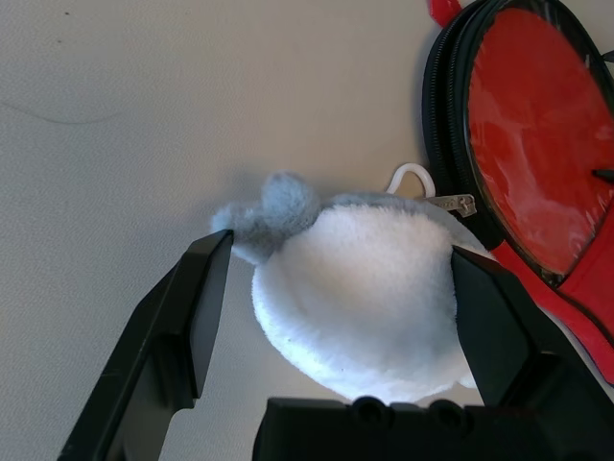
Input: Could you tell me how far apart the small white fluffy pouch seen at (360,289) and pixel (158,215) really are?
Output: 3.0 in
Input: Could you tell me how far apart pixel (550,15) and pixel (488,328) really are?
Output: 9.1 in
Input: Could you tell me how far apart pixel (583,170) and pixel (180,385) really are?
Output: 10.3 in
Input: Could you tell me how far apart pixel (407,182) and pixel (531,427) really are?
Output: 5.5 in
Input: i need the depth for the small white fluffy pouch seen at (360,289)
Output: 4.8 in
